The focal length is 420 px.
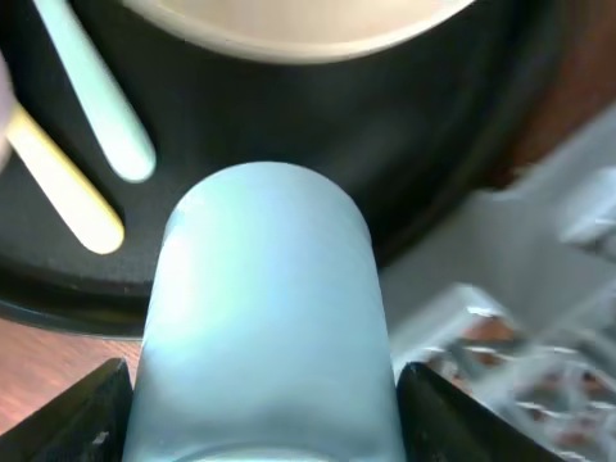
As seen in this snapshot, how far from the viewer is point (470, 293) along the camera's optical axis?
0.173 metres

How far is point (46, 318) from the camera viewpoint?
0.197 metres

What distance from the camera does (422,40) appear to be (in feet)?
0.669

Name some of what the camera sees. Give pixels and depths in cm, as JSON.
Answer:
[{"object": "blue cup", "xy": [261, 282], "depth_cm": 8.8}, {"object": "mint spoon", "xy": [94, 95], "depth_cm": 18.2}]

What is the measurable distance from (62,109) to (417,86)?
170mm

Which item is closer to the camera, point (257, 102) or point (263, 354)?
point (263, 354)

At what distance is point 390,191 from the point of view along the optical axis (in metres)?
0.222

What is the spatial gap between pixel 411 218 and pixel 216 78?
119 mm

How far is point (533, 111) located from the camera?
8.76 inches

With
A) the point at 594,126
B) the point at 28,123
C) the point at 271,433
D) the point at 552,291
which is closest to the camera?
the point at 271,433

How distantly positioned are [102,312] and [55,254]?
0.125ft

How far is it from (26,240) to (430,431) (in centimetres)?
20.5

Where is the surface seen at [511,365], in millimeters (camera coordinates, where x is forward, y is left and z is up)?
(140, -65, -43)

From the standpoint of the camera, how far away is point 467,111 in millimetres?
217

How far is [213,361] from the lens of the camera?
3.04 inches

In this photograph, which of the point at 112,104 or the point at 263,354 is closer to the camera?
the point at 263,354

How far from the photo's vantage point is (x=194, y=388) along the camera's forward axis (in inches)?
2.94

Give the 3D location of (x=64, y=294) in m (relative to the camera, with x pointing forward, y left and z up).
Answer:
(0.204, 0.127, -0.033)
